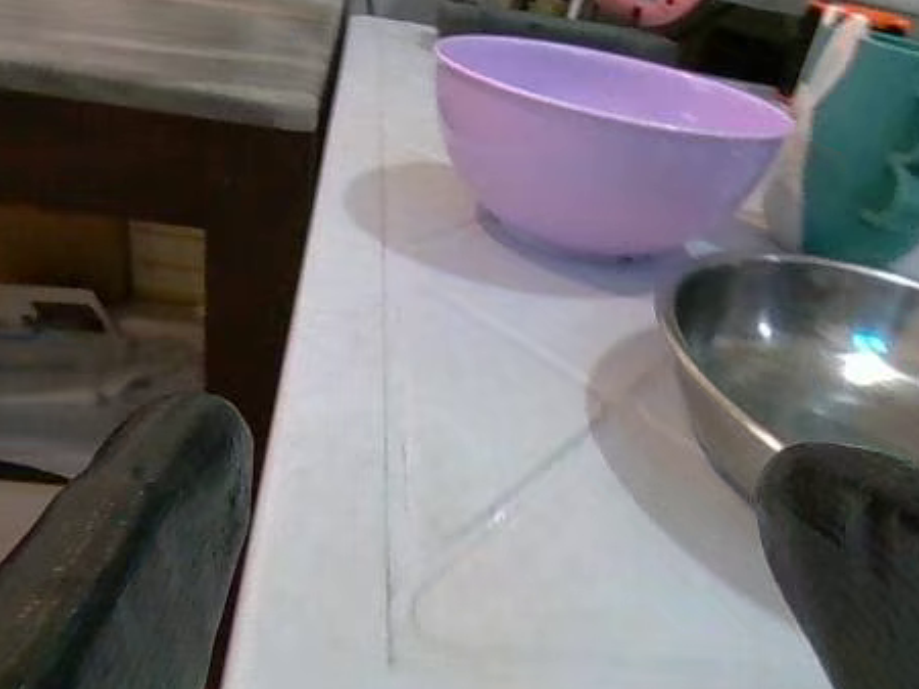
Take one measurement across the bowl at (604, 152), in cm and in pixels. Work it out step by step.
Actual size ≈ 12.0 cm
Opposite edges: (436, 94), (745, 201)
Size in the image = √((745 − 436)² + (201 − 94)²) = 327 px
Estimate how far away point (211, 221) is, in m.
0.509
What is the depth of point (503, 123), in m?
0.285
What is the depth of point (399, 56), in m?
0.604
